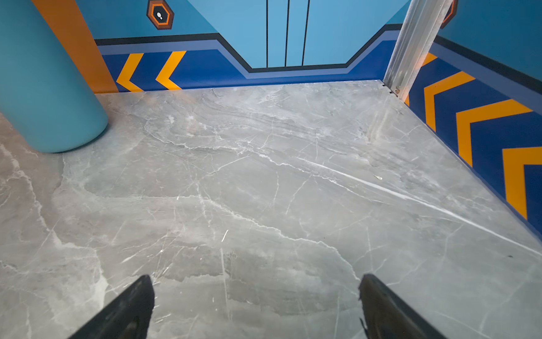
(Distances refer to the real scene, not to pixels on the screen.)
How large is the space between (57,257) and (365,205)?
11.61 inches

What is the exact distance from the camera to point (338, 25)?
39.0cm

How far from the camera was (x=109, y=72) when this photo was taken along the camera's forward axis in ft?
1.312

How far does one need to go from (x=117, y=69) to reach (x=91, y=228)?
1.135 feet

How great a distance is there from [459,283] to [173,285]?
0.741 feet

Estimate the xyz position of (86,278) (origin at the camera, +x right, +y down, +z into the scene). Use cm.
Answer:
(-15.5, 8.6, 16.5)

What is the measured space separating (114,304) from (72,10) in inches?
19.20

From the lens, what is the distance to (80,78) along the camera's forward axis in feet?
0.838

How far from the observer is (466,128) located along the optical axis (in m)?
0.333

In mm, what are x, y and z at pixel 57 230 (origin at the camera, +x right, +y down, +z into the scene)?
(-211, 57, 192)

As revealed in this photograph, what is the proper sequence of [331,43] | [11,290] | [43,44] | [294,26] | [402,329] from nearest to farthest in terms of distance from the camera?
[402,329] → [11,290] → [43,44] → [294,26] → [331,43]

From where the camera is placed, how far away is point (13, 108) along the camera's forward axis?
21.5cm

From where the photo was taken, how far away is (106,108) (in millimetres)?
344

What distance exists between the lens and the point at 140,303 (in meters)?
0.083

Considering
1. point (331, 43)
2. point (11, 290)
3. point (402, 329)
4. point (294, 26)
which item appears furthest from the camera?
point (331, 43)

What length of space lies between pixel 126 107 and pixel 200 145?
0.596 feet

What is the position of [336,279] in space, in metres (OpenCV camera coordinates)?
(0.051, 0.083, 0.173)

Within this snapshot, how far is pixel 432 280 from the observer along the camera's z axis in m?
0.176

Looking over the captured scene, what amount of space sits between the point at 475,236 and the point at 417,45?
0.336m

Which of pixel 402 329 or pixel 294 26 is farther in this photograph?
pixel 294 26

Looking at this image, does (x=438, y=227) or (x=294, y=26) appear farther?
(x=294, y=26)

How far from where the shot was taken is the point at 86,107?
261 mm

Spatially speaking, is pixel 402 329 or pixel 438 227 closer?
pixel 402 329
